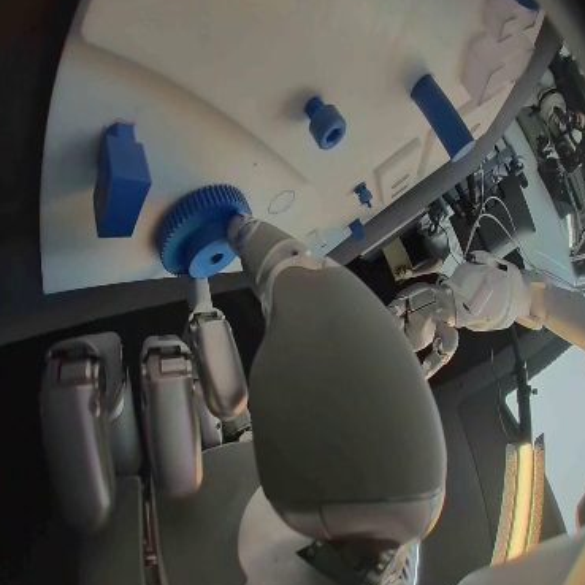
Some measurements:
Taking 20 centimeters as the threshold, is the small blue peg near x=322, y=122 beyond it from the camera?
nope

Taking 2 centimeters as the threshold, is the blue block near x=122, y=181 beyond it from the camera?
yep

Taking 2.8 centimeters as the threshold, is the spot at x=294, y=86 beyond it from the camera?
yep

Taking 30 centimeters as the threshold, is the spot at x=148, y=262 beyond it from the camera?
nope

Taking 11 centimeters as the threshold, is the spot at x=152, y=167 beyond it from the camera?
nope

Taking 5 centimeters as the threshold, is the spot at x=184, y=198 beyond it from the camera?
yep

